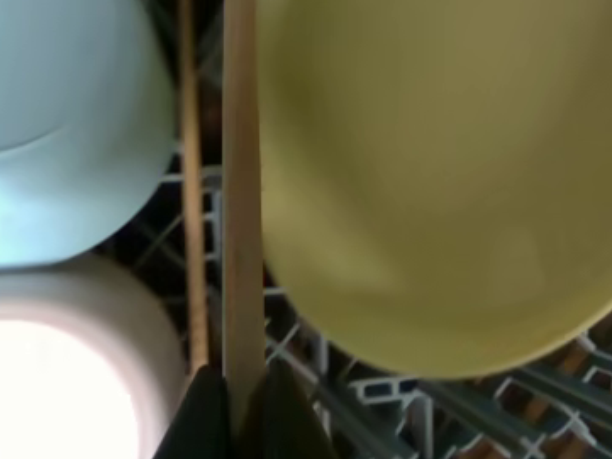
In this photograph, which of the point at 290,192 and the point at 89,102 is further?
the point at 290,192

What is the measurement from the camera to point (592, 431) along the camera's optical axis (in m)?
0.331

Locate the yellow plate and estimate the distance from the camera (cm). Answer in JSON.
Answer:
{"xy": [494, 126], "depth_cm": 16.6}

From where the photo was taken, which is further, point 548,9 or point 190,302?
point 190,302

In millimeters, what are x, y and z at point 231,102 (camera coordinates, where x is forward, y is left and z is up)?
(114, 16, 27)

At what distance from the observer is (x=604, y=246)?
0.133m

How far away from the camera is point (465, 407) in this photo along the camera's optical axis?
0.834 ft

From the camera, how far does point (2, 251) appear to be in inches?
6.13

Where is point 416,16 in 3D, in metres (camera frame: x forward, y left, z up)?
(0.181, -0.035, 0.069)

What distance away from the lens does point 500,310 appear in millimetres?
154

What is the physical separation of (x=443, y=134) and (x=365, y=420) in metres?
0.123

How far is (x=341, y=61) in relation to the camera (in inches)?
8.21

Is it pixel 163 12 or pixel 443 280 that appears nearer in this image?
pixel 443 280

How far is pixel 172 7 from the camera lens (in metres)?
0.239

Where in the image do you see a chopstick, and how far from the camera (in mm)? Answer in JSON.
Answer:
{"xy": [239, 161], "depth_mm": 110}

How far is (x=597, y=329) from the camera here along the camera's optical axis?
1.089 feet

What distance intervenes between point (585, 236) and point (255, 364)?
0.290ft

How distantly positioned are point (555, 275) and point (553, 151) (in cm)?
3.2

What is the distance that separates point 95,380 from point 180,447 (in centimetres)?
11.5
